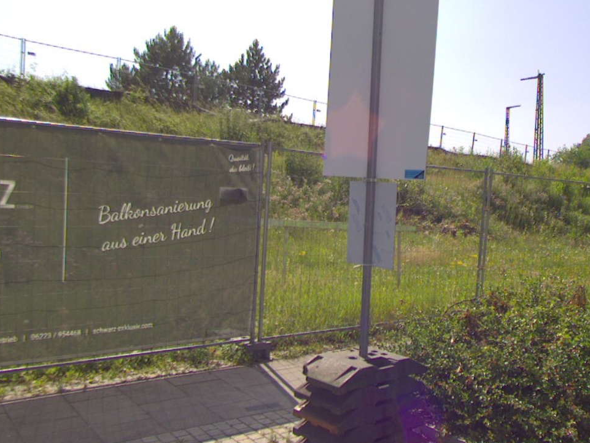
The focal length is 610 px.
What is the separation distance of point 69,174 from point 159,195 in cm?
73

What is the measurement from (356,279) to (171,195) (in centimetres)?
465

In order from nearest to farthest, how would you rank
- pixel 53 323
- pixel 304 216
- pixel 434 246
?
1. pixel 53 323
2. pixel 434 246
3. pixel 304 216

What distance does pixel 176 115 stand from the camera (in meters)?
25.4

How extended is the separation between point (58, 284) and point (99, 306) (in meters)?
0.38

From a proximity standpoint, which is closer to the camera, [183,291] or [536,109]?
[183,291]

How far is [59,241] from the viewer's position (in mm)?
4717

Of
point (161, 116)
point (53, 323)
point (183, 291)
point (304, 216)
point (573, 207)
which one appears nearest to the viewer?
point (53, 323)

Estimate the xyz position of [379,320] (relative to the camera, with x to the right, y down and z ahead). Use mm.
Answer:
(1001, 1113, 7078)

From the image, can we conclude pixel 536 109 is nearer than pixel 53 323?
No

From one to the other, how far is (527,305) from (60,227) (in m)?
3.59

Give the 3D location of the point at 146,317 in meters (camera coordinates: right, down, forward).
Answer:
(-1.23, 0.77, 5.18)

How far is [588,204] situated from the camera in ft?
93.2

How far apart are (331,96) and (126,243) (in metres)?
2.13

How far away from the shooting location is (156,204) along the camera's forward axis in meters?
5.12

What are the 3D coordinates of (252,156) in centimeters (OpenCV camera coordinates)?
(-38, -57, 565)

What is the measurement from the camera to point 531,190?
1073 inches

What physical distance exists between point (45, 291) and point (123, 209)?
0.82 m

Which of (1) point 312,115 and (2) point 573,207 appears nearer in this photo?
(2) point 573,207

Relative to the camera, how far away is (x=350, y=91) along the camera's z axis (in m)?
3.88

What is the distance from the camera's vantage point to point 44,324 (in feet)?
15.5

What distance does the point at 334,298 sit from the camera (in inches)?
278

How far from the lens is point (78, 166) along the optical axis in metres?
4.77
